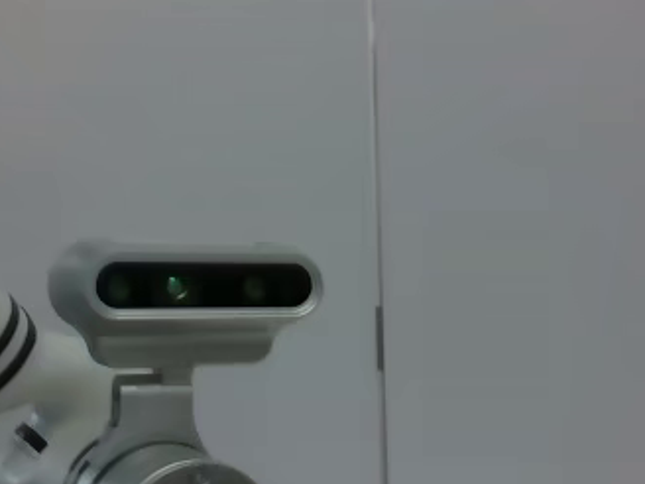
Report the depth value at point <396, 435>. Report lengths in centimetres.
81.5
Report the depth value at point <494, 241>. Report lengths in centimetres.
81.5
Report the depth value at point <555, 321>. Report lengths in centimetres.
81.8
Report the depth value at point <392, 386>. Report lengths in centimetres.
81.4
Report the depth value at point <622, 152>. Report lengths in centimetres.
81.8
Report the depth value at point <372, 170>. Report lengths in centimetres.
81.1
